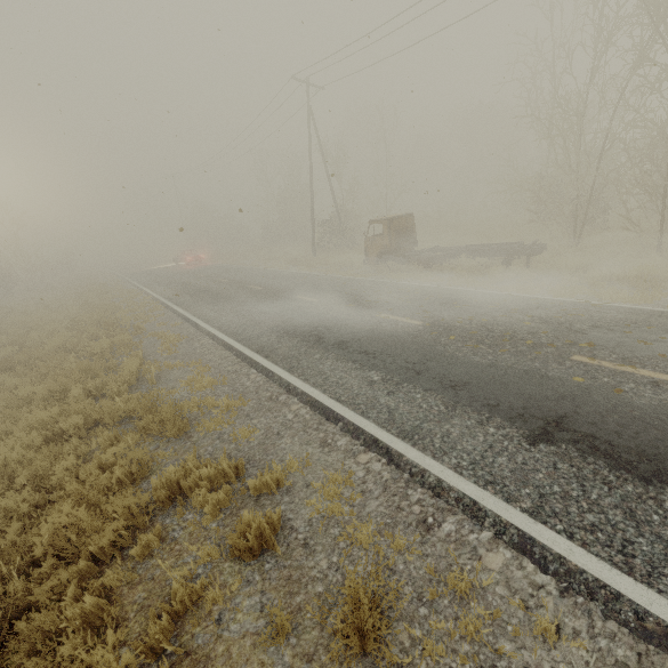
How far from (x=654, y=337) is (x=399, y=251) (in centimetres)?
1209

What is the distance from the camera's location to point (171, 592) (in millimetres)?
3497

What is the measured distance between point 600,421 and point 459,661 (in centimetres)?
338

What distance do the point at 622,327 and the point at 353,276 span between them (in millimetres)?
11963

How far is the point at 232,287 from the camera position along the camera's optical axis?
18909 millimetres

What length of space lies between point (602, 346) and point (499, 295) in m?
4.48

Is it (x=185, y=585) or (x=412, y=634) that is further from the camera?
(x=185, y=585)

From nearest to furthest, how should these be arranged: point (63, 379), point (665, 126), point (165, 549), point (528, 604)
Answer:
1. point (528, 604)
2. point (165, 549)
3. point (63, 379)
4. point (665, 126)

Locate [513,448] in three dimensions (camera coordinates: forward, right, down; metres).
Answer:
(4.52, 2.21, 1.40)

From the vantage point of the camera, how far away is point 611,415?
473cm

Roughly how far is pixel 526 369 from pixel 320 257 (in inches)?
779

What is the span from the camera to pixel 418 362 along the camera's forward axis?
712 cm

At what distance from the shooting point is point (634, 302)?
8.90 metres

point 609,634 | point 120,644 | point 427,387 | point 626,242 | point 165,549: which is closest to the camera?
point 609,634

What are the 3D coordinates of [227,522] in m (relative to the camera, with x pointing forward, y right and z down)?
(4.42, -1.26, 2.23)

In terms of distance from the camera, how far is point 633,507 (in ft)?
11.5

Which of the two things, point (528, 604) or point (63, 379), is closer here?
point (528, 604)

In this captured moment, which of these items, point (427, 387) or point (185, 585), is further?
point (427, 387)

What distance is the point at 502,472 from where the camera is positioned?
422 centimetres

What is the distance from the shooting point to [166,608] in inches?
133

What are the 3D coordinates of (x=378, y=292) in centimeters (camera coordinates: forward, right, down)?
(1302, 159, -149)

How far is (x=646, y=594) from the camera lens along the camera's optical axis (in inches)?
112
